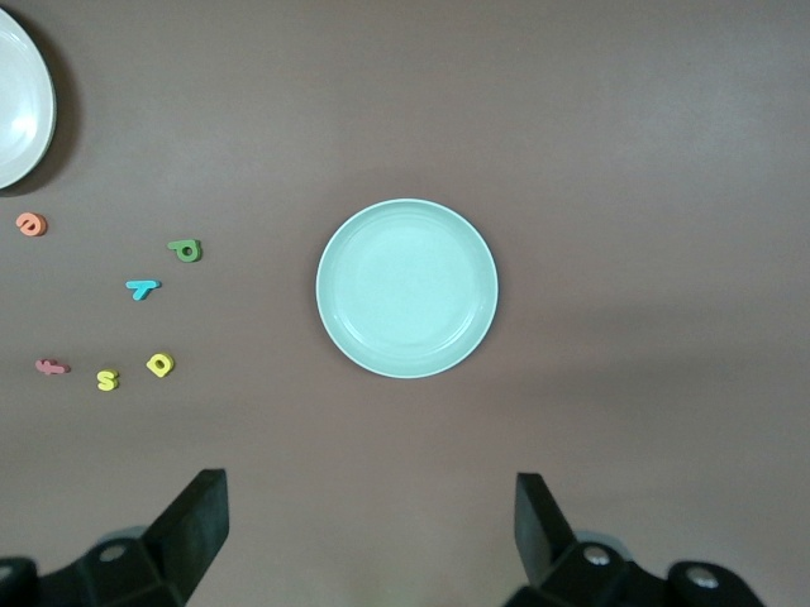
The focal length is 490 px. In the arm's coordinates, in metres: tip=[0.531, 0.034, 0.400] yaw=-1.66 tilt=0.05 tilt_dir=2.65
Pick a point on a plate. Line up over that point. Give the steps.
Plate: pixel (406, 285)
Spot straight below the gripper: (401, 301)
Offset right in the image ≈ 0.005 m
Offset up in the image ≈ 0.019 m
Image right, in the arm's axes = (cos(yaw), sin(yaw)) = (cos(-1.66), sin(-1.66)) = (-0.089, -0.996)
Image up, in the arm's axes = (-sin(yaw), cos(yaw)) = (0.996, -0.089)
Move = offset right × image right + offset up × image up = 0.005 × (-0.089, -0.996) + 0.019 × (0.996, -0.089) = (0.018, -0.007) m
Goal = tip + move = (0.531, 0.034) + (0.018, -0.007) = (0.549, 0.027) m
Length of the move = √(0.018² + (-0.007)²) = 0.019 m
Already lined up (within 0.02 m)? 0.019 < 0.02, so yes
